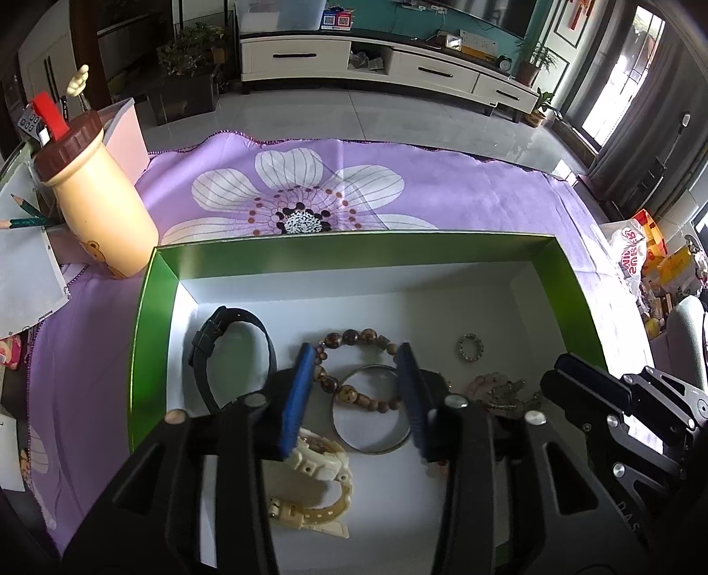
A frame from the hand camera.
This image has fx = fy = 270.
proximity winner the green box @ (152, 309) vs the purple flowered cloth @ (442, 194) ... the green box
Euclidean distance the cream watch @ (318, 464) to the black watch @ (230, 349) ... 3.9 inches
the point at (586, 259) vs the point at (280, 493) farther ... the point at (586, 259)
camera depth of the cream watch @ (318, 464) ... 4.3 inches
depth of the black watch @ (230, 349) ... 6.6 inches
